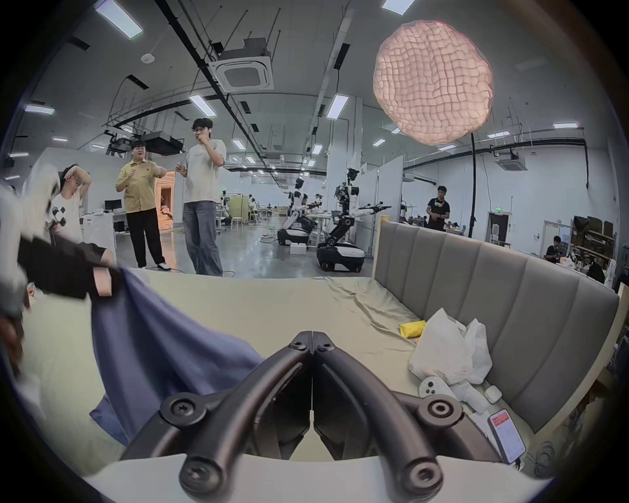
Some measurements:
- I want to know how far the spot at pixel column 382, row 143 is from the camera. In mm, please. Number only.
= 6034
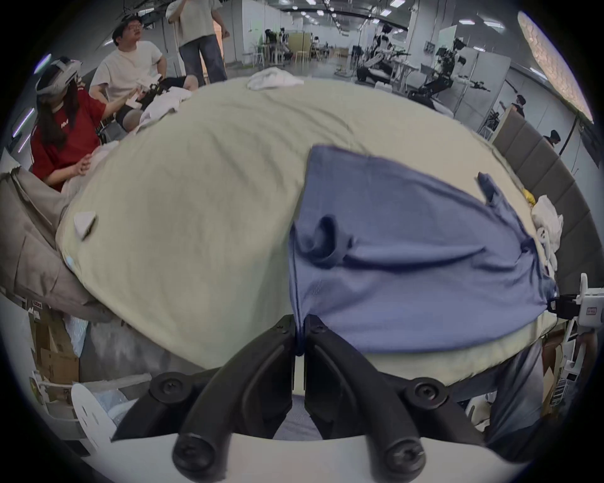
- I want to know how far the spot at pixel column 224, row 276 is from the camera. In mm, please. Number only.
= 180
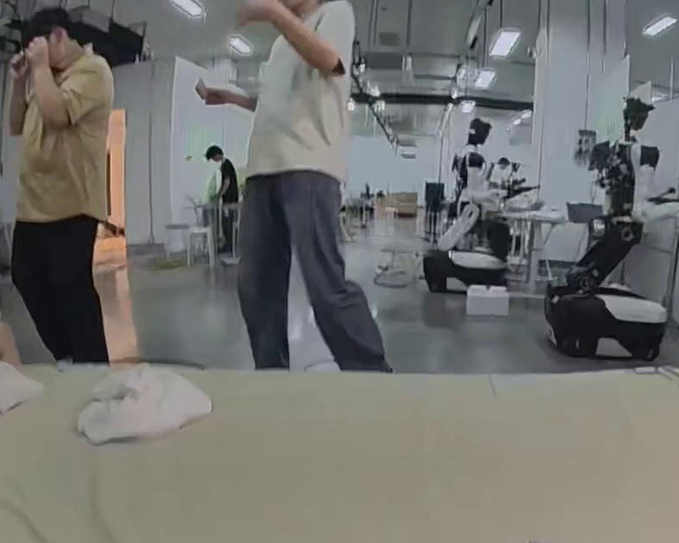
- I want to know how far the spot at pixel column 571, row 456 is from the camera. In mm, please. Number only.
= 613
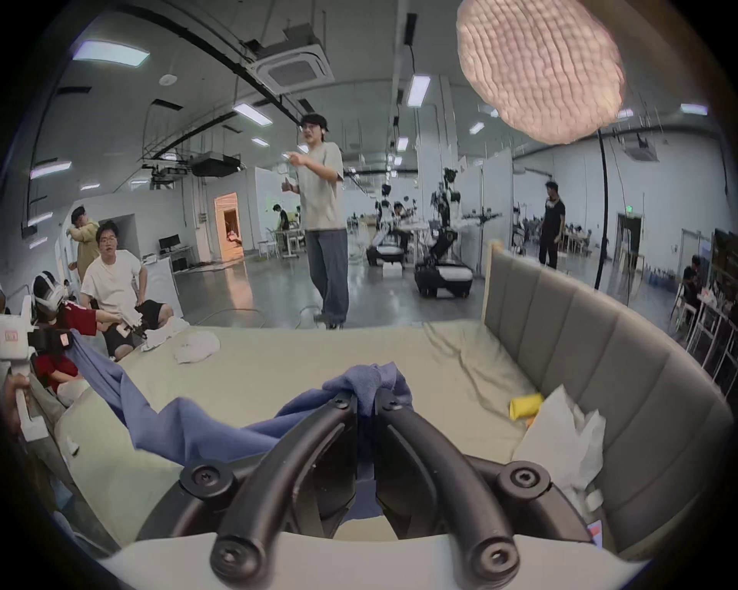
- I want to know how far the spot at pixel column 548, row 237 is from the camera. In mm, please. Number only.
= 2811
